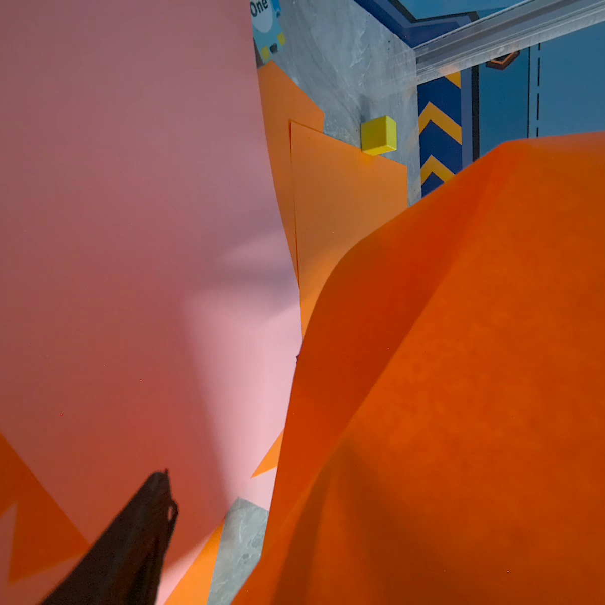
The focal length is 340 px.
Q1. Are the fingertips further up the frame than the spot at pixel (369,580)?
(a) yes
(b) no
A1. (a) yes

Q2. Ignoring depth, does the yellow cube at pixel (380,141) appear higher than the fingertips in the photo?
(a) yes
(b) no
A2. (a) yes

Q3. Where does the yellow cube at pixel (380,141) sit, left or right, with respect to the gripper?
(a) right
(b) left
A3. (a) right

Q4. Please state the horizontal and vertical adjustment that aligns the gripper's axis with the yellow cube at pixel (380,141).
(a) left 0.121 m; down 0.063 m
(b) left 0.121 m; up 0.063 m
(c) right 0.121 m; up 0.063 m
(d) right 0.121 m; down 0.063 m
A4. (c) right 0.121 m; up 0.063 m

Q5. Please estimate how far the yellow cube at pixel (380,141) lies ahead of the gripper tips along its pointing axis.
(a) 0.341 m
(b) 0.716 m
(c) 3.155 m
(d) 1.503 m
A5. (a) 0.341 m

